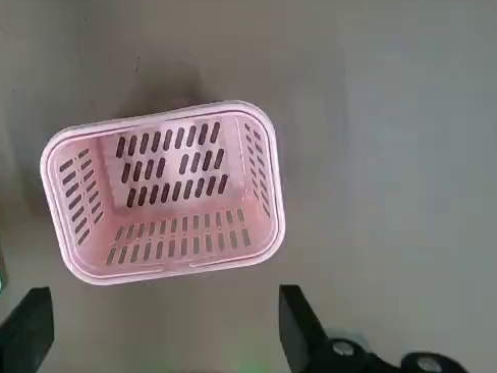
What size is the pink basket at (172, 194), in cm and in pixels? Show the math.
Actual size ≈ 27.3 cm
Edges: (51, 212), (278, 177)
Size in the image = √((278 - 51)² + (212 - 177)²) = 230 px
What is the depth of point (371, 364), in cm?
9.4
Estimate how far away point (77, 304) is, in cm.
67.2
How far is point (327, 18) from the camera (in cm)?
55.5
